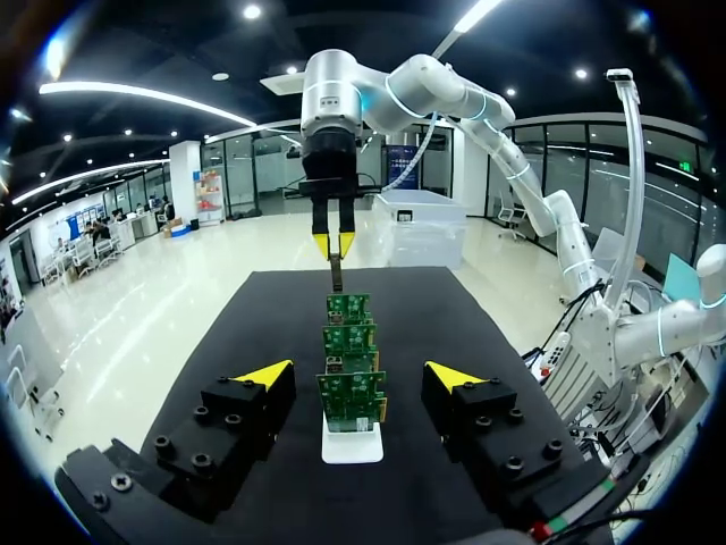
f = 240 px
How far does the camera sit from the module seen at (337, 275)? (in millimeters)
339 millimeters

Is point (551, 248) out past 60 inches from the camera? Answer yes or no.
yes

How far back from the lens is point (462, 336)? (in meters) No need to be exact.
0.48 meters

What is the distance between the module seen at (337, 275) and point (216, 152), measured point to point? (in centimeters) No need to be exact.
641 centimeters

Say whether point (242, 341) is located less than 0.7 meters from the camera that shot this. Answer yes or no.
yes

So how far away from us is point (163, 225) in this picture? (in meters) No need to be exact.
4.42 meters

